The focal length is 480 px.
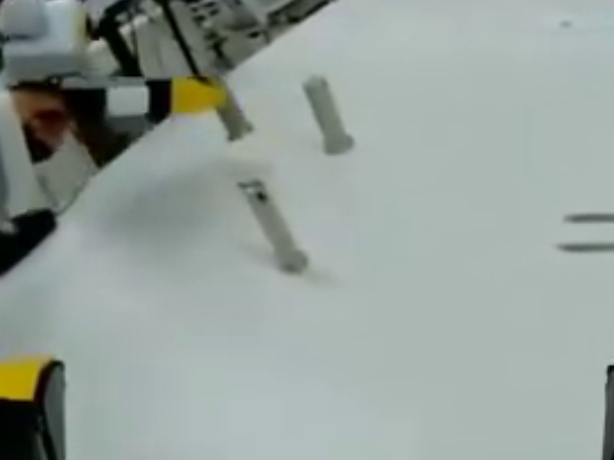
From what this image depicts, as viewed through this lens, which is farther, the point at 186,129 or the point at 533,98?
the point at 186,129

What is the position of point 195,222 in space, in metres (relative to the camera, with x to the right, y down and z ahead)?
(-0.093, -0.005, 0.393)

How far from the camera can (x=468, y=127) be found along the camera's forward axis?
1.153 ft

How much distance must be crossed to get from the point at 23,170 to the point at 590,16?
574 millimetres

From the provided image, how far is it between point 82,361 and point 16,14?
0.255 m

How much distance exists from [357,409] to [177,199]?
292 millimetres

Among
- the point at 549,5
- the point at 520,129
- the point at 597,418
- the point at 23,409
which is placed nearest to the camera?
the point at 23,409

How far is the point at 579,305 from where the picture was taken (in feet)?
0.659

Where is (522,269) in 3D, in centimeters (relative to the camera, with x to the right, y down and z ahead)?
(11.2, 2.3, 23.3)

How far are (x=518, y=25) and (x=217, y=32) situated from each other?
2332mm

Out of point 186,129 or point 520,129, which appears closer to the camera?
point 520,129

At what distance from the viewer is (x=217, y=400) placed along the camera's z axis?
242 mm

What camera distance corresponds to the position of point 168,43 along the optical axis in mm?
2011

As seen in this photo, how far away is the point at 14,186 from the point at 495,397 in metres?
0.346

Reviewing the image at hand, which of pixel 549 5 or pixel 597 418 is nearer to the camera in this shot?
pixel 597 418

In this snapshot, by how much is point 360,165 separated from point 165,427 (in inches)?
9.30

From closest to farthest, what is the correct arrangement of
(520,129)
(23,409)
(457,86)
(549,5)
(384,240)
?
(23,409)
(384,240)
(520,129)
(457,86)
(549,5)

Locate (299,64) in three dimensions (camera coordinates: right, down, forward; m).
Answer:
(-0.011, -0.221, 0.614)

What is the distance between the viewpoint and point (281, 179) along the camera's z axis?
1.299 feet

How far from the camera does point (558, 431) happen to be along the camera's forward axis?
0.162 metres

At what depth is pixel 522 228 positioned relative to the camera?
0.832ft

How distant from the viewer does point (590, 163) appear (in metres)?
0.267

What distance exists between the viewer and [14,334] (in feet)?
1.175
